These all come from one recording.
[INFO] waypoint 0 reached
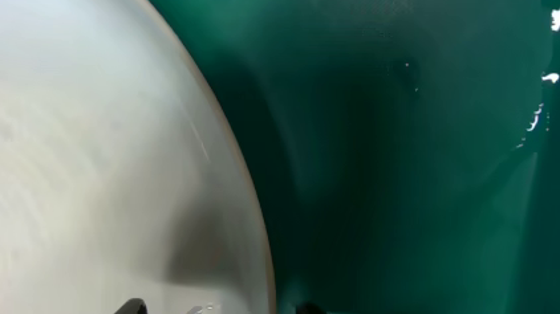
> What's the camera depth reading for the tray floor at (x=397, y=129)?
98 mm
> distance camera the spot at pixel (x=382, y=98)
98 mm
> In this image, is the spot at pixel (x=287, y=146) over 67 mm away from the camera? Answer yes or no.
yes
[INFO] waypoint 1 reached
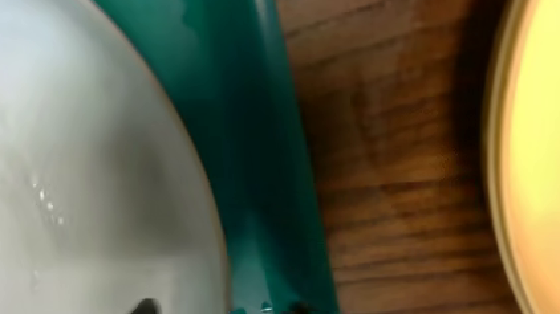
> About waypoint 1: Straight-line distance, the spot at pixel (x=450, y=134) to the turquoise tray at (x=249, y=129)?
49 mm
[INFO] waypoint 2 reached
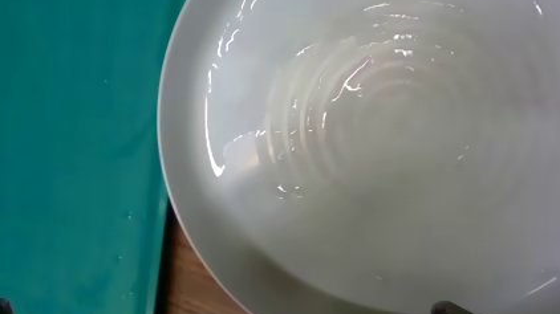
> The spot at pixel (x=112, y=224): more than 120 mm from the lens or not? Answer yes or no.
yes
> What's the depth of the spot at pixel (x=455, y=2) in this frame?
169 mm
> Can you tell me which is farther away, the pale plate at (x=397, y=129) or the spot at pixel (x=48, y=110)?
the spot at pixel (x=48, y=110)
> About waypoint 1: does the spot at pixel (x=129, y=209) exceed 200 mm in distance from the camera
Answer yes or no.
no
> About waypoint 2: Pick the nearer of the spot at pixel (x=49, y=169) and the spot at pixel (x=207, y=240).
the spot at pixel (x=207, y=240)
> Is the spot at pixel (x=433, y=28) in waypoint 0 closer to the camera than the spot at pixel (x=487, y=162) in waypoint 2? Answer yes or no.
yes
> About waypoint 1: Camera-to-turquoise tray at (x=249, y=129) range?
107 mm
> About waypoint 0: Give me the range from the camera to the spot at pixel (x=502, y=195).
99 mm
